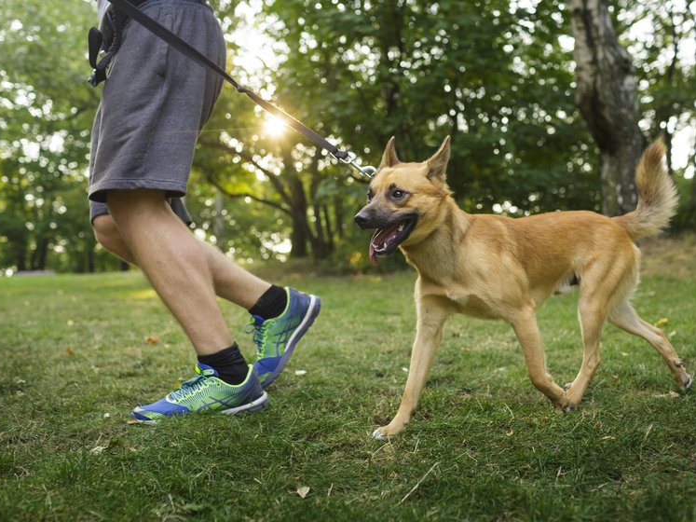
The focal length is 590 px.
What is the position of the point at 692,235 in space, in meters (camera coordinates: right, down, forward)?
(5.86, -0.44, 9.98)

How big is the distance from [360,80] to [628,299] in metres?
8.96

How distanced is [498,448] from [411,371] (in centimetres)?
69

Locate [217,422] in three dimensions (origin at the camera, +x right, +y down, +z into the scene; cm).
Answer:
(-60, 75, 273)

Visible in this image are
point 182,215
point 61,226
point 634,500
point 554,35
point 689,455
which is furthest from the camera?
point 61,226

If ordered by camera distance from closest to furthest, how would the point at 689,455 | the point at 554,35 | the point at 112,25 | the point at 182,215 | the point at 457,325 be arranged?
the point at 689,455
the point at 112,25
the point at 182,215
the point at 457,325
the point at 554,35

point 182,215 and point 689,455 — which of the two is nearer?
point 689,455

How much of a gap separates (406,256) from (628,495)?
1.68m

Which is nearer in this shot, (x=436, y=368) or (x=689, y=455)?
(x=689, y=455)

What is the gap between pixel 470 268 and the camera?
2.93 metres

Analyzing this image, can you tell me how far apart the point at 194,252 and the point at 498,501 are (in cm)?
181

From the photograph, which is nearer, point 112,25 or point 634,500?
point 634,500

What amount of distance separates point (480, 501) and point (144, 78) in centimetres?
225

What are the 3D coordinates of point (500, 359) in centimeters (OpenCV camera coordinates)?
(107, 69, 412)

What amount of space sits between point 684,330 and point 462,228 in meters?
2.57

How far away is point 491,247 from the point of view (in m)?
3.05

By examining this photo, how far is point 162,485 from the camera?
2067 mm

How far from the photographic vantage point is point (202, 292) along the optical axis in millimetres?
2875

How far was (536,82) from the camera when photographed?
35.8 feet

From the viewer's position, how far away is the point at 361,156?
11.8 m

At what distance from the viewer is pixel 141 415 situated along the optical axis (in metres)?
2.83

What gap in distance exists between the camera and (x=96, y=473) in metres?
2.16

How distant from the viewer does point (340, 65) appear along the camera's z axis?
11.1m
